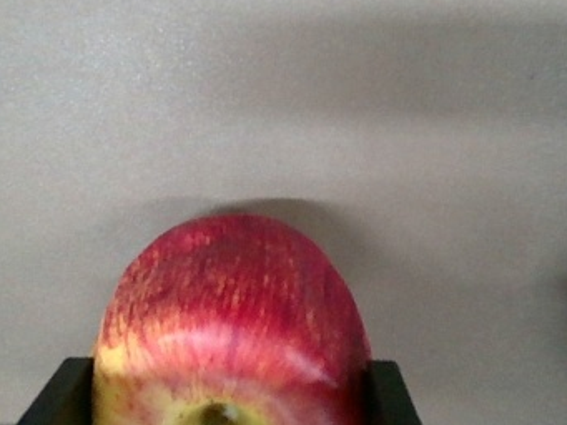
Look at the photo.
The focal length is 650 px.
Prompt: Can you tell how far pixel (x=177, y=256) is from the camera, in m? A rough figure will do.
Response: 0.16 metres

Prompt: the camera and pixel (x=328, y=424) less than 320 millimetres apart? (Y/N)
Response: Y

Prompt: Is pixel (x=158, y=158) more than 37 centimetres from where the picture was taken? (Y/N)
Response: N

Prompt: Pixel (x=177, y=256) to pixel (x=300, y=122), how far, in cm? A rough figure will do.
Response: 6 centimetres

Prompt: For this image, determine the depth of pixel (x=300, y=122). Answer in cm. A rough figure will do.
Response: 19 centimetres

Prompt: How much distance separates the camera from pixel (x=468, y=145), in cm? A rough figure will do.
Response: 19 centimetres

